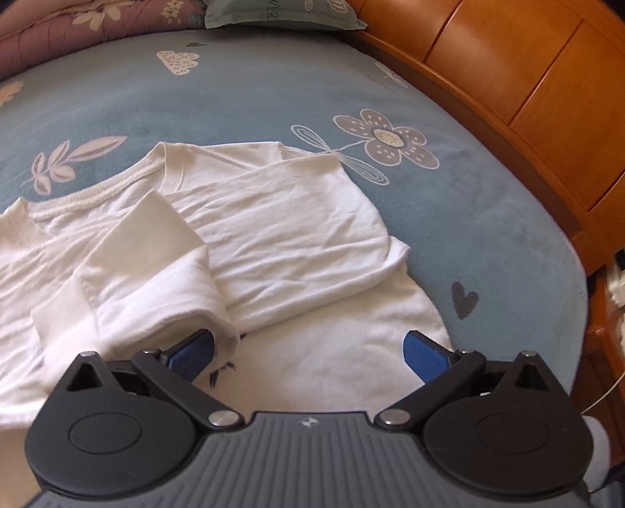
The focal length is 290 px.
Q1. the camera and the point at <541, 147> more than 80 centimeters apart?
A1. No

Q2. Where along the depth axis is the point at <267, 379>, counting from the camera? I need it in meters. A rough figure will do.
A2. Approximately 0.16 meters.

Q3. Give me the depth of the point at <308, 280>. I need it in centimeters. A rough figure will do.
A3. 21 centimeters or so.

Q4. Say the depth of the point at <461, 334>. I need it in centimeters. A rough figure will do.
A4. 23 centimeters or so.

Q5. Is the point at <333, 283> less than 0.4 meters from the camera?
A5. Yes

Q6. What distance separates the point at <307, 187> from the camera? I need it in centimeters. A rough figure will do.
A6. Looks like 25 centimeters.

